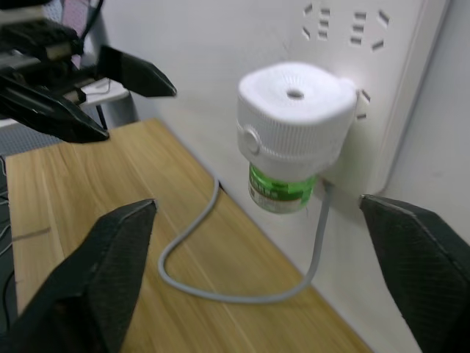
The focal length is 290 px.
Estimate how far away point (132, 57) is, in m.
0.228
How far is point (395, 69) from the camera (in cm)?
14.7
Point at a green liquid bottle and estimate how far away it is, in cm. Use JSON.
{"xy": [277, 196], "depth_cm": 17.4}
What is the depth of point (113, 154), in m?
0.546
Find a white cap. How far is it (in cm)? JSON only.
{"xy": [296, 108], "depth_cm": 13.6}
